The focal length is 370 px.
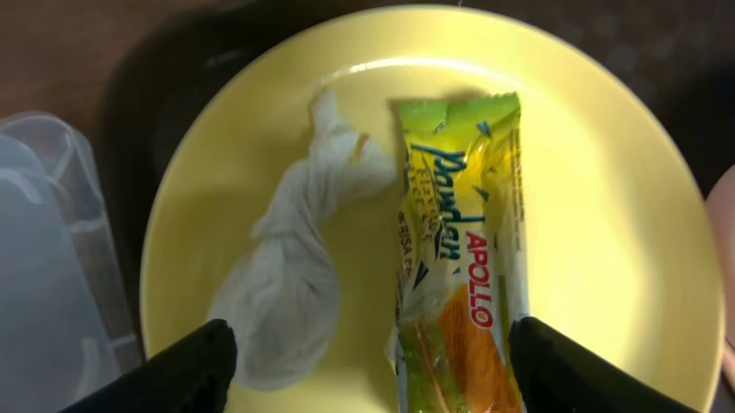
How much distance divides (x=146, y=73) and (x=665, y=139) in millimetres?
196

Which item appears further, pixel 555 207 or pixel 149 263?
pixel 555 207

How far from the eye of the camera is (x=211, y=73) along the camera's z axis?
153 millimetres

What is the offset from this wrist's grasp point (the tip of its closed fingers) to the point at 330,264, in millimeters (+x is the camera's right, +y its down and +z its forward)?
(-12, -15, 28)

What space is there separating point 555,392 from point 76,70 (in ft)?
0.665

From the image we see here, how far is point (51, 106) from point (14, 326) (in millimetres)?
86

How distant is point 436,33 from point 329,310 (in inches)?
4.18

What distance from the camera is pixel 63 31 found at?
159 mm

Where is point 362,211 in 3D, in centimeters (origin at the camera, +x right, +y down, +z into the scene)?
(-0.3, 0.2, 14.2)

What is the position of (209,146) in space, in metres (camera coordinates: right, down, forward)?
(-0.054, -0.021, 0.125)

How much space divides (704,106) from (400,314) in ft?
0.515

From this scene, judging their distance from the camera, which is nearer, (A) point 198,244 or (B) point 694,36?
(A) point 198,244

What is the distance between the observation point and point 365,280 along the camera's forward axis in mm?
139

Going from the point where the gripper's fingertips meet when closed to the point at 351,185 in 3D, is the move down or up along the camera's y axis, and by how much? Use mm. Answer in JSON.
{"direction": "up", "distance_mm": 42}

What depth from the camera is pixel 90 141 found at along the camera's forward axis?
0.140 metres

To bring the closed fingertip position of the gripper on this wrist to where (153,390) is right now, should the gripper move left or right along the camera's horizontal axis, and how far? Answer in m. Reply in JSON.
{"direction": "left", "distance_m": 0.036}

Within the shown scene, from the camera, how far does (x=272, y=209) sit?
12.4cm

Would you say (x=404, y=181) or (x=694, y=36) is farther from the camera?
(x=694, y=36)

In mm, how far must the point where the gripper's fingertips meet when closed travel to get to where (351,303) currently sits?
42

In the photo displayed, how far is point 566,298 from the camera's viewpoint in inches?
5.40

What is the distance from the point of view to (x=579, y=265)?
13.9cm

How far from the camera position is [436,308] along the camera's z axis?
0.404ft

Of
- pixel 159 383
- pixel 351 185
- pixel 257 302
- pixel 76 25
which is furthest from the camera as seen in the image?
pixel 76 25

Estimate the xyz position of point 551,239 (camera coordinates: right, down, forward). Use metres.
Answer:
(0.069, 0.012, 0.142)

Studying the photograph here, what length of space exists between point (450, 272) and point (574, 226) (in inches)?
2.22

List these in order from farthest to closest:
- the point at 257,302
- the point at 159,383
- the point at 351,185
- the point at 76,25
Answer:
1. the point at 76,25
2. the point at 351,185
3. the point at 257,302
4. the point at 159,383

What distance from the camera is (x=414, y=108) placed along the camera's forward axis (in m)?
0.137
